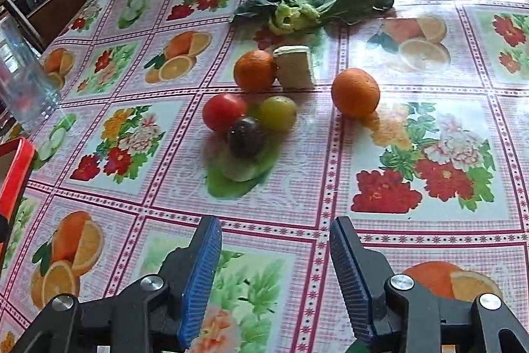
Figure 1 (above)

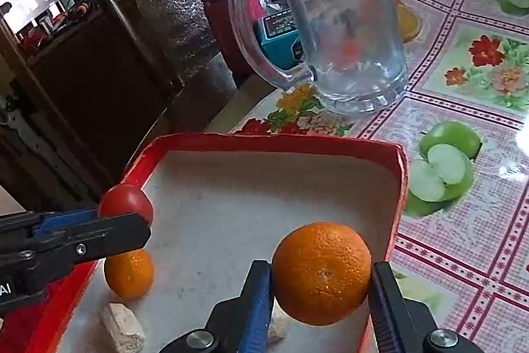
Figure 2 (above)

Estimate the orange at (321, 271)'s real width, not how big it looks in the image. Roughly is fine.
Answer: 3 cm
